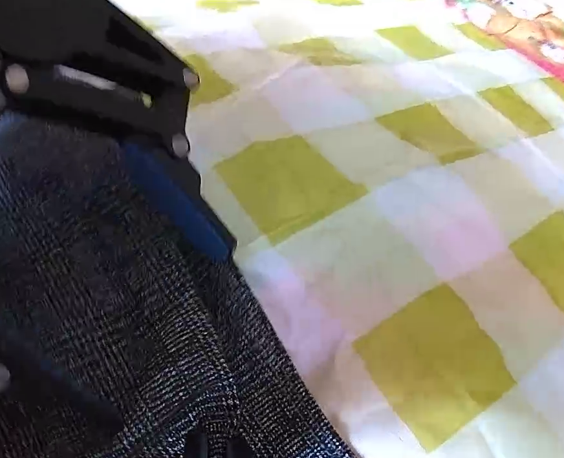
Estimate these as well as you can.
The 3D distance between the spot at pixel (561, 294) and the spot at pixel (498, 84) comes to 21 cm.
In this image, the depth of the spot at pixel (307, 287) is roughly 18 cm.
Seen from the camera, the spot at pixel (498, 84) lies at a depth of 35 cm.
